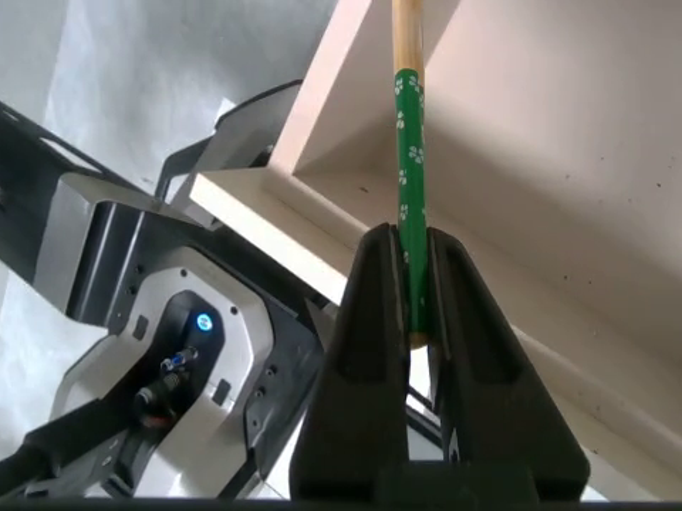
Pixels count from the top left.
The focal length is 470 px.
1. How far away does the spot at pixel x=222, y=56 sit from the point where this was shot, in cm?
89.7 cm
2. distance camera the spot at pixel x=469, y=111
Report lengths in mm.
372 mm
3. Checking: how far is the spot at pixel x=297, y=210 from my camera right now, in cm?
29.0 cm
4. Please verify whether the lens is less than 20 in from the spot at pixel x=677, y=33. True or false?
true
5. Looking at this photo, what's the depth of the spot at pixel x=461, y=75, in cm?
36.8 cm
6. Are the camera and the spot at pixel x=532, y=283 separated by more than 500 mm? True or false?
false
